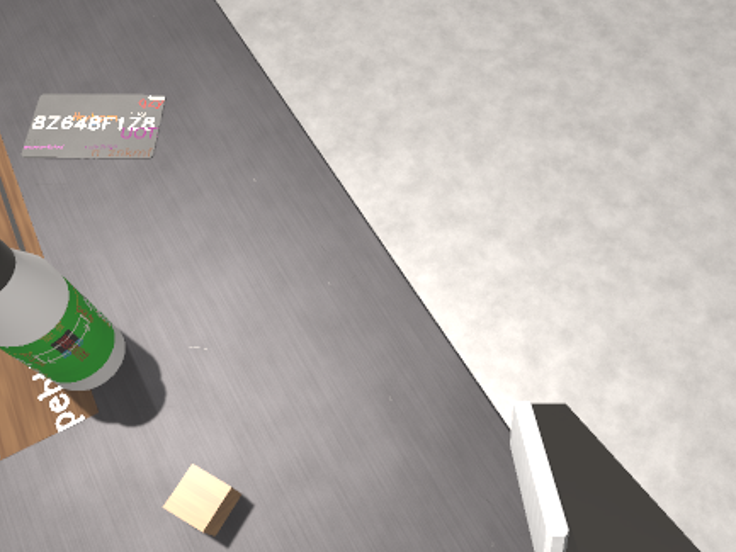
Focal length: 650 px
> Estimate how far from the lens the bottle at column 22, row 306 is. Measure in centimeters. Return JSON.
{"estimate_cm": 29.0}
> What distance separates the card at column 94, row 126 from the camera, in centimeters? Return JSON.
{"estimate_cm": 45.0}
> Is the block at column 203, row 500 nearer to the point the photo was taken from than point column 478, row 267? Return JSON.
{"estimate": true}
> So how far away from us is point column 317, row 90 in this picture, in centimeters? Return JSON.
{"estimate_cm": 169.6}
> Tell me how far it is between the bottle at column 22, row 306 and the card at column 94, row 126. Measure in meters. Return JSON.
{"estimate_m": 0.200}
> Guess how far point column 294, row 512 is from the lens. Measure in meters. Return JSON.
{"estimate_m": 0.333}
